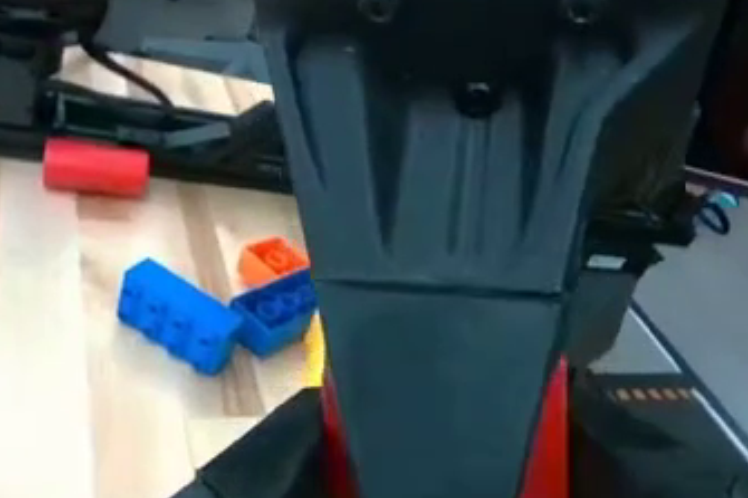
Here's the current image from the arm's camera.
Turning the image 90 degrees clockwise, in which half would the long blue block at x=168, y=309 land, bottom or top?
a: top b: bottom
a
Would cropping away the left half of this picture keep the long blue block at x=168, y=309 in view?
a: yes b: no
b
